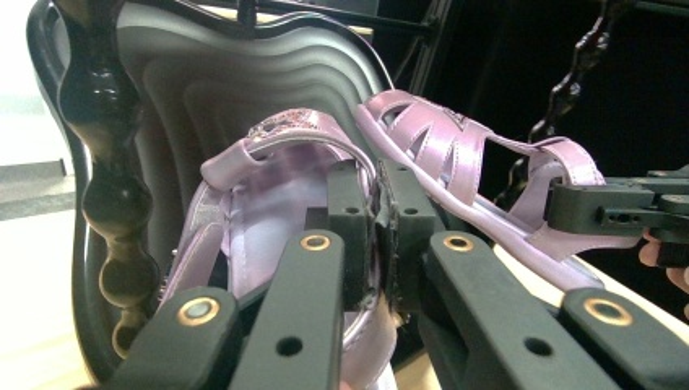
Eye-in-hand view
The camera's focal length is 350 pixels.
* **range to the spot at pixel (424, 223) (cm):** 8.3
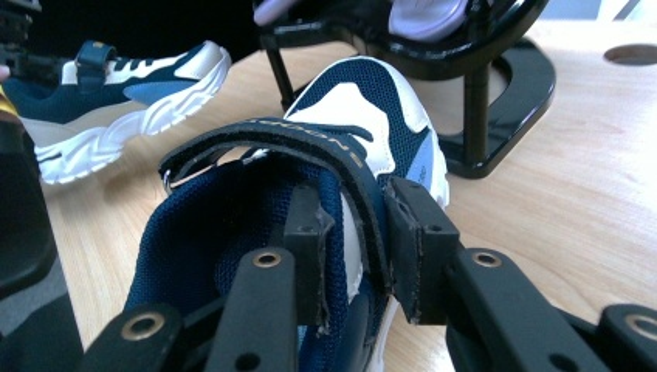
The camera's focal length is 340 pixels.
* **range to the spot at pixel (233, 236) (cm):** 12.6
